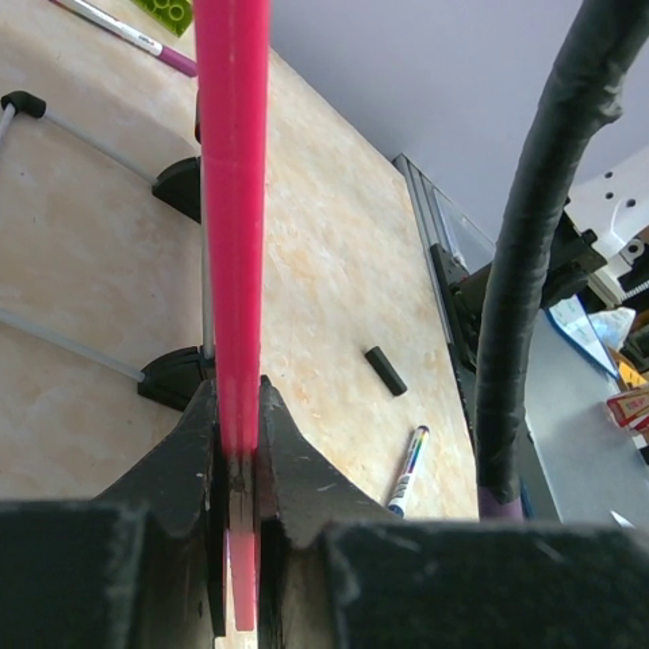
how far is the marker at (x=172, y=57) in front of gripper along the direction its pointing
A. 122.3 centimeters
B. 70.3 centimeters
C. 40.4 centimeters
C
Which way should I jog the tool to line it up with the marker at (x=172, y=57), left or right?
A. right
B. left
B
